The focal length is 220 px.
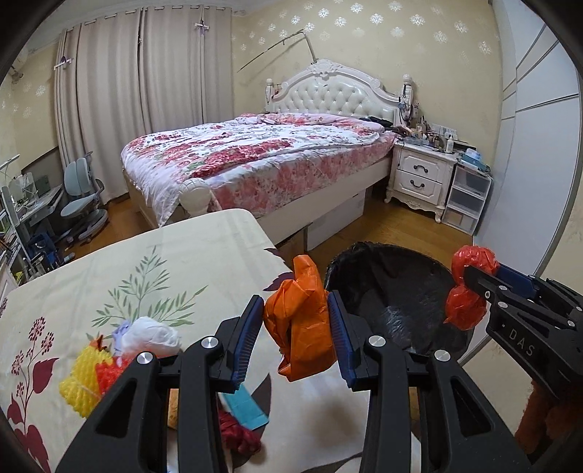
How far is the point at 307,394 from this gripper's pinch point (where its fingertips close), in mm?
97

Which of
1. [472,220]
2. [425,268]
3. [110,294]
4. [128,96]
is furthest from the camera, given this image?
[128,96]

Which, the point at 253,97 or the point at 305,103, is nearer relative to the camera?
the point at 305,103

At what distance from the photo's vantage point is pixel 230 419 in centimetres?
12.3

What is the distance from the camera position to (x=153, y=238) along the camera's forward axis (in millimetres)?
343

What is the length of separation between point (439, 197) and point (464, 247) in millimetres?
1711

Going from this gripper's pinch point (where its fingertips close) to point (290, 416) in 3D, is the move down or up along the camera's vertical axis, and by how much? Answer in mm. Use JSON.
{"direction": "down", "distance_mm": 104}

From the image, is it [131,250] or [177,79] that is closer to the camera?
[131,250]

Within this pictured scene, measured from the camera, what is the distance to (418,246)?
4.365ft

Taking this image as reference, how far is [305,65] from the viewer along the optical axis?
2034 millimetres

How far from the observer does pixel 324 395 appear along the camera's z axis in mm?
158

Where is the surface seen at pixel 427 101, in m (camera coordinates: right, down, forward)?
(1.236, -1.313, 1.455)

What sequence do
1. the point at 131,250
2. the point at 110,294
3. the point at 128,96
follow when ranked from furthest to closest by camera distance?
the point at 128,96
the point at 131,250
the point at 110,294

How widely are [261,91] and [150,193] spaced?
9.248 feet

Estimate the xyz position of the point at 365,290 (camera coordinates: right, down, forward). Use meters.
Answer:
(0.148, 0.095, 0.437)

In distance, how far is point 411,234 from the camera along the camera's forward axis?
4.765ft

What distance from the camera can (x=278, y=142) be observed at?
912 millimetres

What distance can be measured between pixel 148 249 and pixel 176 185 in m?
0.350

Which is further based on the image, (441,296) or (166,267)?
(441,296)

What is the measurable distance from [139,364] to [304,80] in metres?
2.829

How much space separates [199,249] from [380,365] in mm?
308

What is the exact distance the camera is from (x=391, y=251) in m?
0.422

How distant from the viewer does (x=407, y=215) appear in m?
1.669

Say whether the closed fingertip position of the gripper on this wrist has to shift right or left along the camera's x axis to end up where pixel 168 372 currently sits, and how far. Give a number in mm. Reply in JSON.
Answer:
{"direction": "left", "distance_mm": 42}

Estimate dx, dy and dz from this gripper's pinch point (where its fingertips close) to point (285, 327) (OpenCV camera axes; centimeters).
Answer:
(-0.4, 0.7, -2.3)

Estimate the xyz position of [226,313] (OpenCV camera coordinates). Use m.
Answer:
(-0.072, 0.074, 0.227)

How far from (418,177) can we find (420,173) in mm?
39
